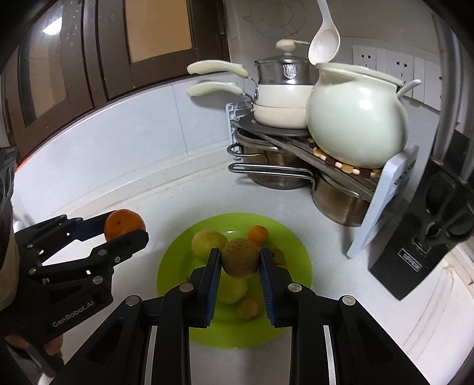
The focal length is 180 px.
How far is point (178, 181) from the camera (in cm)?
46.1
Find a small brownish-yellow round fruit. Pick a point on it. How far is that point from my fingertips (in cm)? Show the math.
Where the fingertips would meet: at (241, 253), depth ≈ 12.9 cm
Small brownish-yellow round fruit: at (239, 253), depth ≈ 10.7 cm
Forward = object depth − fingertip depth = 10.7 − 12.9 = -2.2 cm
Right of the fingertips ≈ -0.1 cm
Down from the fingertips ≈ -0.6 cm
Straight-line distance = √(forward² + right² + down²) = √((-2.2)² + (-0.1)² + (-0.6)²) = 2.3 cm
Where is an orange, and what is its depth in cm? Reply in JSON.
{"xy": [122, 221], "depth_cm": 13.2}
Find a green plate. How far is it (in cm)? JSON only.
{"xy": [227, 332], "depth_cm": 17.4}
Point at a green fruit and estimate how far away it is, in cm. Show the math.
Pixel: (204, 240)
Edges: (193, 254), (219, 232)
Size in pixels = √((219 − 193)² + (254 − 232)²) = 34 px
Real size ≈ 4.9 cm
Distance = focal length × real size ÷ size in pixels = 180 × 4.9 ÷ 34 = 25.9 cm
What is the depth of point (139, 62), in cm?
30.7
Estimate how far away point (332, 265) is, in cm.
23.9
